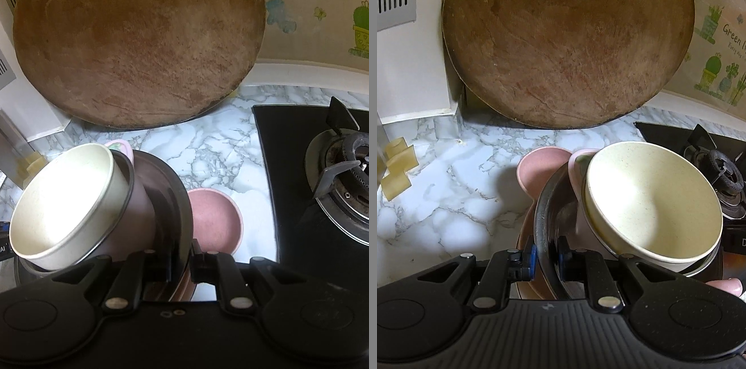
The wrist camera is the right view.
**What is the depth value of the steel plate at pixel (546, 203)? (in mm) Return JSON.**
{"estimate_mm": 144}

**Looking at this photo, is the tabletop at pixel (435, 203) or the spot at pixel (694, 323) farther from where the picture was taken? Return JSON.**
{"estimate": "tabletop at pixel (435, 203)"}

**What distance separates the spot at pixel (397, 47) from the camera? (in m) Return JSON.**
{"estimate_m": 0.167}

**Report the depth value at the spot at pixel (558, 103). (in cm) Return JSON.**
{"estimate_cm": 32.6}

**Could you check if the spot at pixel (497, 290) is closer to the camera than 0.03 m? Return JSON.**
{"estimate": false}

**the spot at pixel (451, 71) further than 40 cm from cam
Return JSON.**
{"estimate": false}

